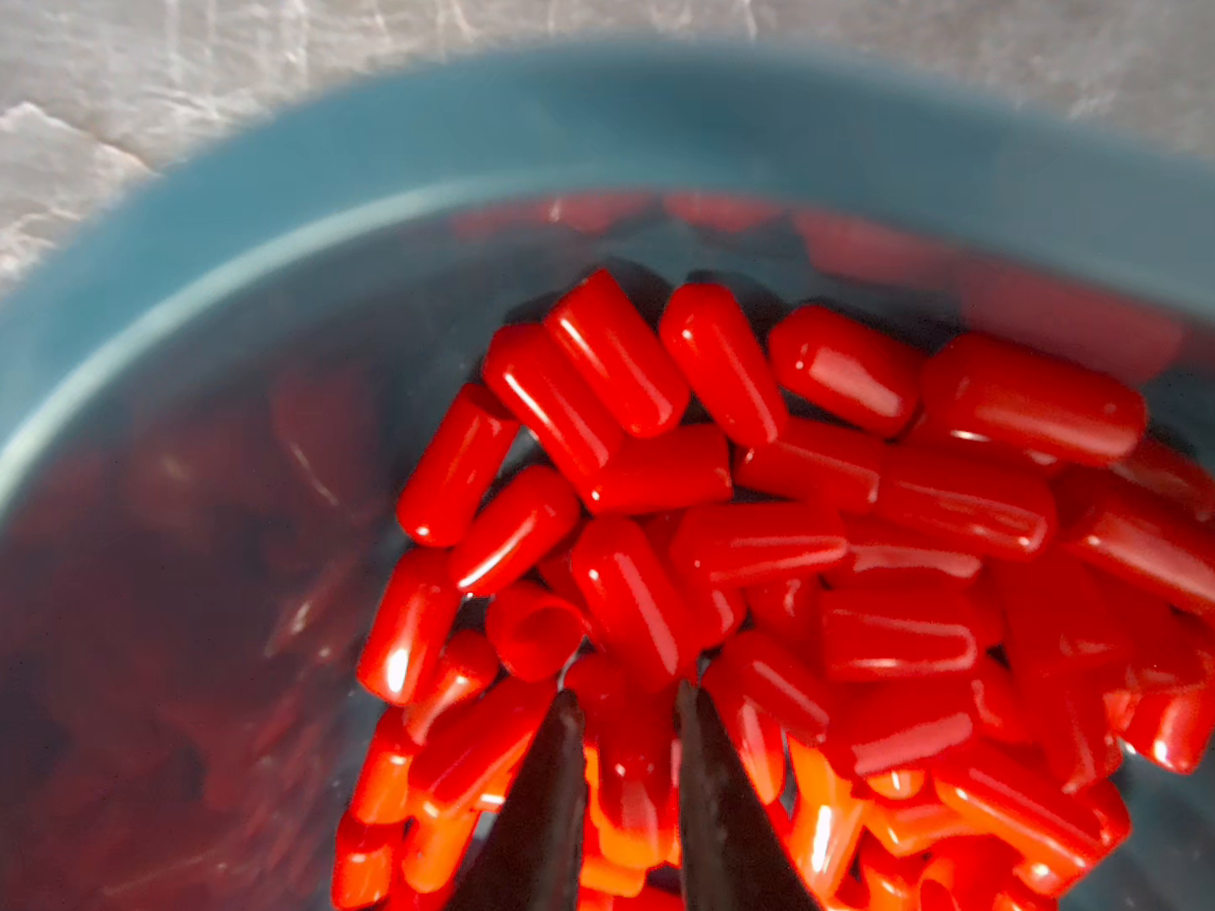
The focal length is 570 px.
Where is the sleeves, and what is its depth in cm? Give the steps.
Position in the image: (951, 401)
Opposite edges: (1024, 450), (1037, 352)
Apparent size = sqrt((1037 - 1024)^2 + (450 - 352)^2) = 99 px
True size ≈ 1.2 cm
Depth = focal length * true size / apparent size = 570 * 1.2 / 99 = 6.9 cm
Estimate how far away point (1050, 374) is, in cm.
7.1
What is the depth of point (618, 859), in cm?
8.8
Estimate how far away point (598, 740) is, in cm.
8.8
